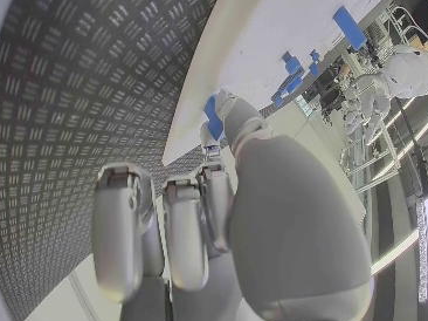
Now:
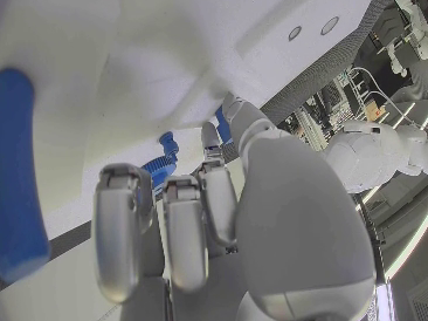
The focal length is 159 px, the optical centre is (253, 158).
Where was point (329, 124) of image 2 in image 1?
[376, 58]
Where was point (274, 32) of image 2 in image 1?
[362, 2]
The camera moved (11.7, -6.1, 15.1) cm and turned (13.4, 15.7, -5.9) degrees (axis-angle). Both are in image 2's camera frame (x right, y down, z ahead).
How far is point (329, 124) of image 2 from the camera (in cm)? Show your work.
In image 1: (376, 58)
Lens distortion: too large to triangulate
Depth: about 72.3 cm
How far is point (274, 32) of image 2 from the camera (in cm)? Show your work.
In image 1: (362, 2)
Lens distortion: too large to triangulate
Depth: about 9.8 cm
